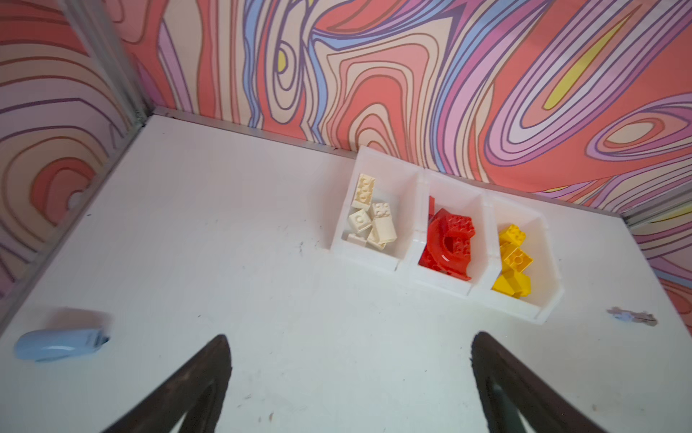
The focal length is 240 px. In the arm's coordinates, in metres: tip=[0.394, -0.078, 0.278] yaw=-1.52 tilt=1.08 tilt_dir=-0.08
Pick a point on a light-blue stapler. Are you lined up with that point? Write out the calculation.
Light-blue stapler: pixel (60, 343)
Going straight down, the gripper lands at: (295, 376)
Error right in the picture: about -0.243 m
Error up in the picture: about 0.023 m
Picture right, in the arm's axes = (cos(yaw), sin(yaw)) = (cos(-1.52), sin(-1.52)) = (0.051, -0.999)
Picture up, in the arm's axes = (-sin(yaw), cos(yaw)) = (0.999, 0.051)
Move = error right * picture right + error up * picture up = -0.243 * (0.051, -0.999) + 0.023 * (0.999, 0.051) = (0.011, 0.244) m
Goal = tip + move = (0.394, -0.078) + (0.011, 0.244) = (0.405, 0.166) m
Distance to move = sqrt(0.011^2 + 0.244^2) = 0.244 m
Lined up (within 0.02 m)? 0.244 >= 0.02, so no
